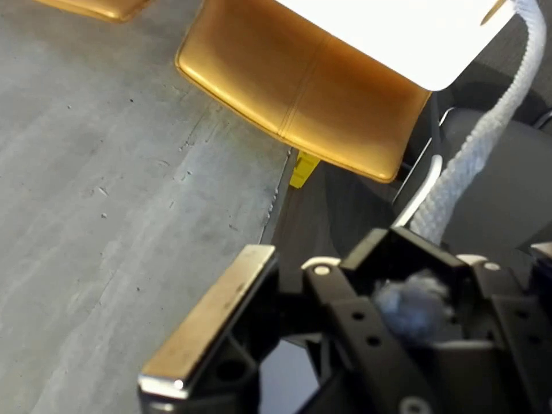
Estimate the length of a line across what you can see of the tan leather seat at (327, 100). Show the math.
Physical size ≈ 35.8 cm
Edges: (194, 21), (405, 146)
Size in pixels = √((405 - 194)² + (146 - 21)²) = 245 px
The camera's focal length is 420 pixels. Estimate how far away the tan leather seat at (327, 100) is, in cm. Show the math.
Distance from the camera = focal length × physical size / size in pixels = 420 × 35.8 / 245 = 61.4 cm
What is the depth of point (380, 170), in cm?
61.7
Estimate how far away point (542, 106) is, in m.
1.620
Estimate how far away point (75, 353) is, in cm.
40.4
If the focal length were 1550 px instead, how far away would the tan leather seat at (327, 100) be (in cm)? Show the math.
Distance from the camera = focal length × physical size / size in pixels = 1550 × 35.8 / 245 = 226.5 cm
